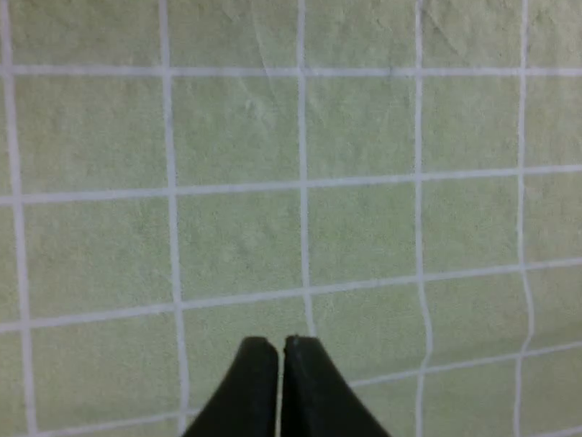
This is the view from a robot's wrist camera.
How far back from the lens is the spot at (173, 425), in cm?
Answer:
approximately 22.2 centimeters
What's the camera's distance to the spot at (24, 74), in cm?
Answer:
approximately 19.6 centimeters
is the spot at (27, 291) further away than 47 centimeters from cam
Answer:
no
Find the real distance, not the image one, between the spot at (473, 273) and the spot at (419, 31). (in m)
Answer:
approximately 0.097 meters
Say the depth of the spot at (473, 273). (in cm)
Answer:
approximately 26.3 centimeters
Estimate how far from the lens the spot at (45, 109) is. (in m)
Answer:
approximately 0.198 meters
